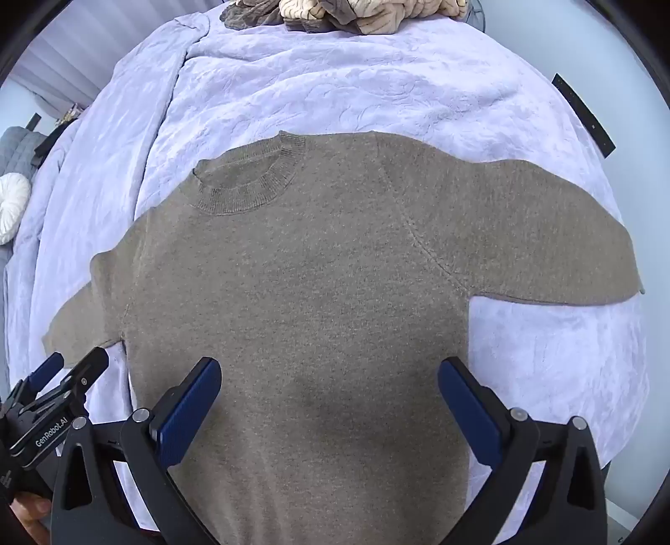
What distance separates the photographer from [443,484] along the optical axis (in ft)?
0.567

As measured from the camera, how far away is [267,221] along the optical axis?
10.57 inches

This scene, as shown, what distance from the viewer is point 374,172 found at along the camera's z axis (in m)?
0.248

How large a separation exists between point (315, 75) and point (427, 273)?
292 mm

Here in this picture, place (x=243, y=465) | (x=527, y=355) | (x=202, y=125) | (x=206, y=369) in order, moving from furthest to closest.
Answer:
(x=202, y=125), (x=243, y=465), (x=527, y=355), (x=206, y=369)

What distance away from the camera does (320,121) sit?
262mm

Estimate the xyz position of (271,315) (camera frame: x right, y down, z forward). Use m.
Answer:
(-0.057, 0.029, 0.245)

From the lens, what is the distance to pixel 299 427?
215 mm

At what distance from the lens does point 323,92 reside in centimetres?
25.8

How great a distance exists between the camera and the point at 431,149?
0.770 feet

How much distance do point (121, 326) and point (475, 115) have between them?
1.748 feet

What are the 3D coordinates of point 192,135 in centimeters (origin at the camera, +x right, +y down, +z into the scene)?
(-20.5, -22.3, 29.7)

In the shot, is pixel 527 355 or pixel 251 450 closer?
pixel 527 355

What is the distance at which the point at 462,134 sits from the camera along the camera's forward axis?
230mm

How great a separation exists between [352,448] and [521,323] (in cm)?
19.3

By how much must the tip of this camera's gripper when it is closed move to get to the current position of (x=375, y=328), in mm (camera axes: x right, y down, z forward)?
(40, 3, 100)

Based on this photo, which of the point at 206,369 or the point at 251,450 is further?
the point at 251,450

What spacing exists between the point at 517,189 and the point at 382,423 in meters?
0.255

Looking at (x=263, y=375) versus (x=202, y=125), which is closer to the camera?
(x=263, y=375)

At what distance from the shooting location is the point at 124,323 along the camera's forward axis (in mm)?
266

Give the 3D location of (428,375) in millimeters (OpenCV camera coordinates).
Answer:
(87, 80, 208)

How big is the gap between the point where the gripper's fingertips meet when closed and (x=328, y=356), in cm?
10.3

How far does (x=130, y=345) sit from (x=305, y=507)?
0.947ft

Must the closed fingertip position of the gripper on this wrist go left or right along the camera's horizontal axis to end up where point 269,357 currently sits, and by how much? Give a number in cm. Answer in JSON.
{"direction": "left", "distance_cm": 5.9}

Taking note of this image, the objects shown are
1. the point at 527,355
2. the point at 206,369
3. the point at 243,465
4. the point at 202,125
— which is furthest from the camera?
the point at 202,125

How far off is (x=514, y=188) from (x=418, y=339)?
17.5cm

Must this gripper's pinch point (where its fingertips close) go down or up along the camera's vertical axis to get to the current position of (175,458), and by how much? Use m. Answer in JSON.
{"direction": "down", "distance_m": 0.019}
